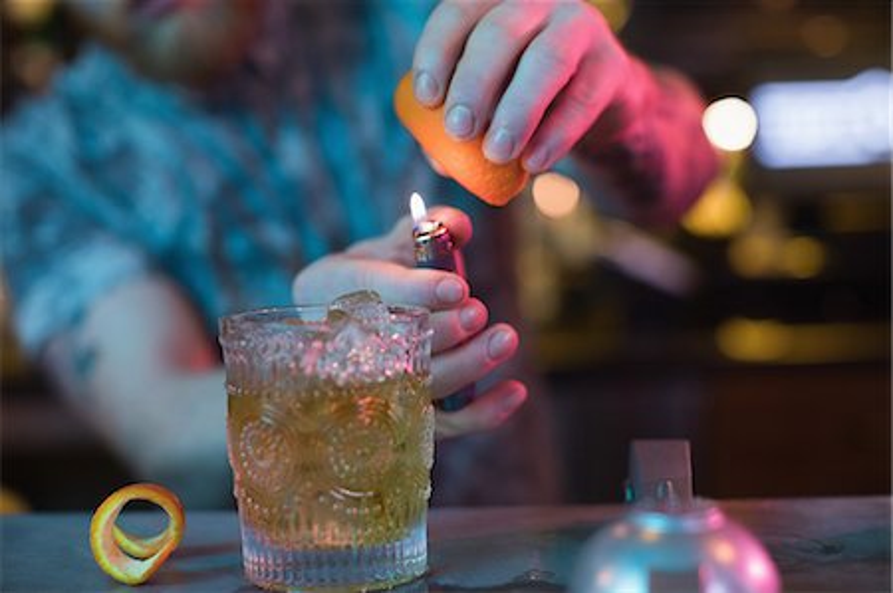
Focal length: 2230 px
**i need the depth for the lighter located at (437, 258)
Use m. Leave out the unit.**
0.921

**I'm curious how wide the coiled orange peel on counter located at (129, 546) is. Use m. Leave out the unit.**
0.034

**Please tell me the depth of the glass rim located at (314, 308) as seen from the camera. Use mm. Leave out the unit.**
903

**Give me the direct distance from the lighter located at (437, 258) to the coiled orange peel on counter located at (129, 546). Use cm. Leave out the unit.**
17.1

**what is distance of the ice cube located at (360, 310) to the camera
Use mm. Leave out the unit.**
869

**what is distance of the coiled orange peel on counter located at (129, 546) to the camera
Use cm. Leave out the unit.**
90.4

